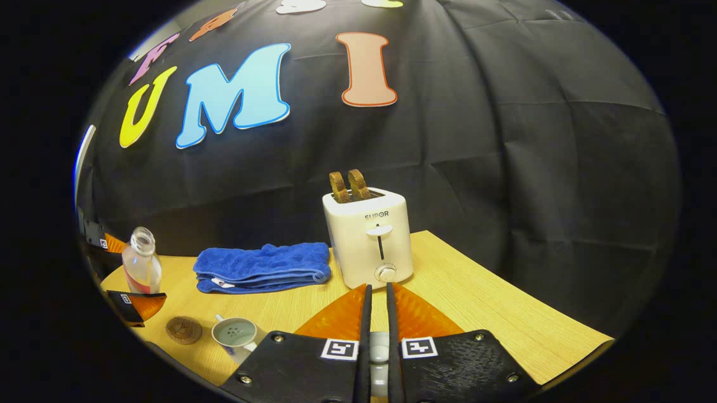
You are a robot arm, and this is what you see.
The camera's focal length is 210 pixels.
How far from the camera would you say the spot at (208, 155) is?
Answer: 37.5 cm or so.
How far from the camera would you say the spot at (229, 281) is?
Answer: 29.2 cm or so.
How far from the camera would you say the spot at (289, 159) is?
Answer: 42.8 cm or so.
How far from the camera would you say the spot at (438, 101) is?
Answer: 44.7 cm or so.
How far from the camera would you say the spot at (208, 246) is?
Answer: 42.9 cm or so.
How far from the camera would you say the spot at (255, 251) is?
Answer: 41.3 cm or so.
